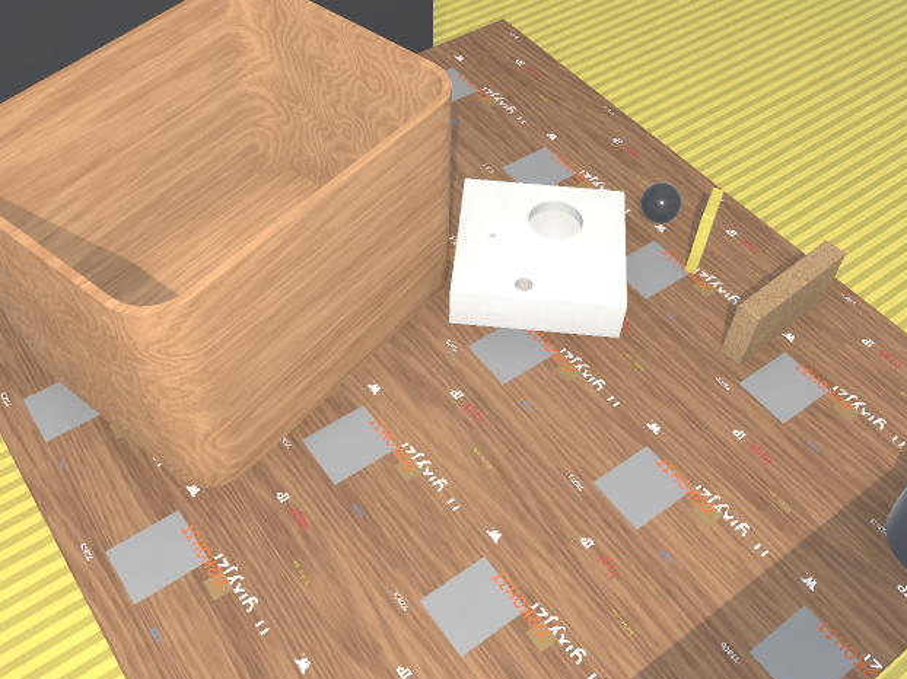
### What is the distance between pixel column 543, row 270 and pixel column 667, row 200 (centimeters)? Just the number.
16.1

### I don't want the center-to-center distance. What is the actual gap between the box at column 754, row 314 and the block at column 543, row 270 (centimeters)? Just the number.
9.0

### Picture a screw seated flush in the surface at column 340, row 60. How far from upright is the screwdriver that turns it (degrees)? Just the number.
90

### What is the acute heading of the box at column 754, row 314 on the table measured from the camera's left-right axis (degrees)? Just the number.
40

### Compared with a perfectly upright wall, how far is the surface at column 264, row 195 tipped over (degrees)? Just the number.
90

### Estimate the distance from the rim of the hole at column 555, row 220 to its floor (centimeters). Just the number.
1.2

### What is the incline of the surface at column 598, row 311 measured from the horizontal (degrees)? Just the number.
89

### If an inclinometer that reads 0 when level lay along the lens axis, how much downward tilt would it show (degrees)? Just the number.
52

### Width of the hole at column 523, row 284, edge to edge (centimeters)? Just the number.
1.5

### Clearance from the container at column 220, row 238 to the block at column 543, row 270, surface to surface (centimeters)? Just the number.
0.7

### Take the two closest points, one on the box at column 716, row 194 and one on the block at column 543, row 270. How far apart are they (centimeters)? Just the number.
6.3

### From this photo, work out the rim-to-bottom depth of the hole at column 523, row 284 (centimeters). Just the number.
1.5

